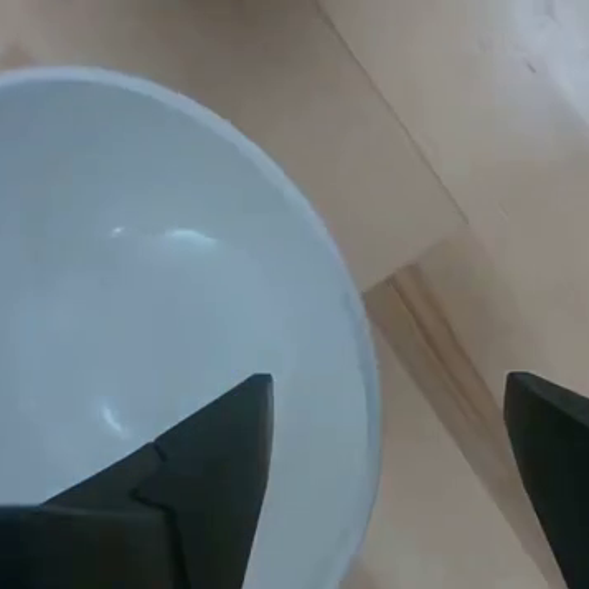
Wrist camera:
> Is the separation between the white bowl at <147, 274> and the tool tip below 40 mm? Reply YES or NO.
NO
